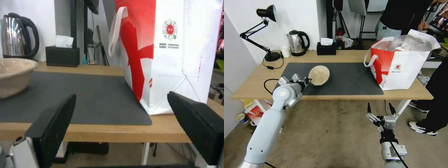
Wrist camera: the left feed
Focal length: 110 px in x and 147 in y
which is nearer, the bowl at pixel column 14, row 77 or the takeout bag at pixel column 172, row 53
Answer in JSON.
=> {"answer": "takeout bag"}
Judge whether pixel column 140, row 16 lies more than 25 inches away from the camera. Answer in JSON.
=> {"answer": false}
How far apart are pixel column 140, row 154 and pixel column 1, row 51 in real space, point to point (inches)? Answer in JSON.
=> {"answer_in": 56.2}
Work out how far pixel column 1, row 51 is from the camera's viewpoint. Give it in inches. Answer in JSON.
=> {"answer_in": 30.4}
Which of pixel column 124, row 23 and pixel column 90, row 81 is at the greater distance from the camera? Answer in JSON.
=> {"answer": "pixel column 90, row 81"}
